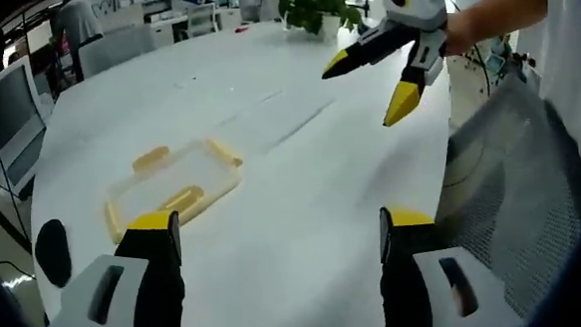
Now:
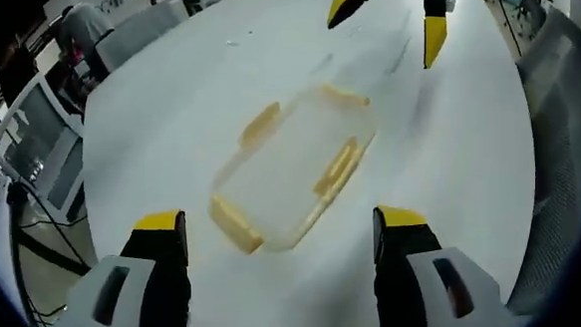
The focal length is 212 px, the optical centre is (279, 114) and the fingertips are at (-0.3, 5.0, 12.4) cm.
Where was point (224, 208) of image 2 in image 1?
[110, 211]
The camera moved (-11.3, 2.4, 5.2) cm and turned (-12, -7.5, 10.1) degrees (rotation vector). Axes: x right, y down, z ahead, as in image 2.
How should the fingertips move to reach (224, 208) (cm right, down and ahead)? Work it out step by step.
Same point in image 1: (110, 211)
Lens distortion: too large to triangulate
Depth ≈ 18.1 cm
Right of the camera ≈ -5.2 cm
Down from the camera ≈ 8.9 cm
Offset = (right, down, depth) − fingertips = (-5.2, 8.9, 18.1) − (-0.3, 5.0, 12.4) = (-4.9, 3.9, 5.7) cm
Is that point where the fingertips would close? no
